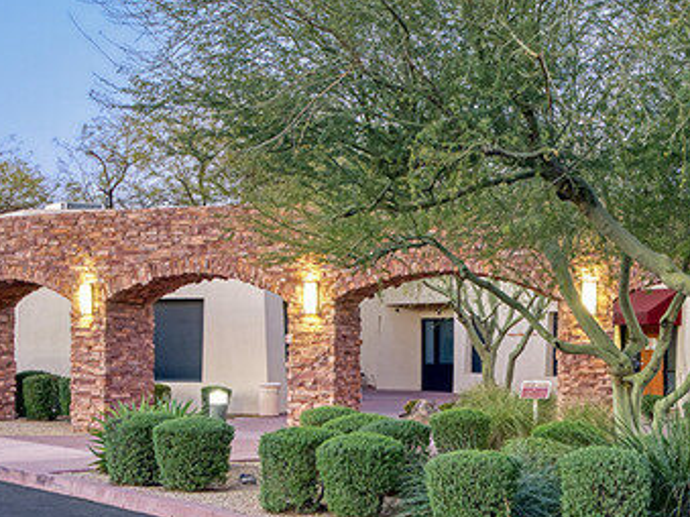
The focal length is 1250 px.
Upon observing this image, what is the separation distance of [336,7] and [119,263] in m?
14.9

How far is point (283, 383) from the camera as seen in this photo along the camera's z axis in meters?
28.7

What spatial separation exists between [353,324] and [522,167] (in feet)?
40.4

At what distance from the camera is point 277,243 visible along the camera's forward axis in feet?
63.3

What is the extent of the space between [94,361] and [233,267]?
12.2 feet

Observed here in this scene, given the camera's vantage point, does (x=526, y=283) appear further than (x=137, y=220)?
No

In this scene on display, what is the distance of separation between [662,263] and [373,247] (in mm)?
5529

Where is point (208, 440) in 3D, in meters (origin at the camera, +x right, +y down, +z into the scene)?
(-1.47, 2.00, 14.04)

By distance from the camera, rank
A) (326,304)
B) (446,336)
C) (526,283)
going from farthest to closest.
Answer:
(446,336) > (326,304) > (526,283)

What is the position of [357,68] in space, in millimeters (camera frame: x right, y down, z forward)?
(105, -1484, 9874)

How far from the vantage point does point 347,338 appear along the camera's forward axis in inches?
893

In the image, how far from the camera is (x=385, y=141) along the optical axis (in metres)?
10.6

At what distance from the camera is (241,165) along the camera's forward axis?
12609mm

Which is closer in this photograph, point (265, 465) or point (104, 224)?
point (265, 465)

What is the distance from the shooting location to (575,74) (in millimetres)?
10015

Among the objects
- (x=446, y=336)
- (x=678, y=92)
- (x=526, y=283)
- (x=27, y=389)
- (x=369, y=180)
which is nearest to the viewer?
(x=678, y=92)

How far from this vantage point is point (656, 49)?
9097 mm

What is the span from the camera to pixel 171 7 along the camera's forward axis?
1094 centimetres

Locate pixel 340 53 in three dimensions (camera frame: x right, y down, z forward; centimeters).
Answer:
(-2, -160, 994)

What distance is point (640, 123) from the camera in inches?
374

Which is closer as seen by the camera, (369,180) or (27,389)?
(369,180)

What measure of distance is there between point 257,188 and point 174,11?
4.03 metres

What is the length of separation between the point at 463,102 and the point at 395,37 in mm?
761
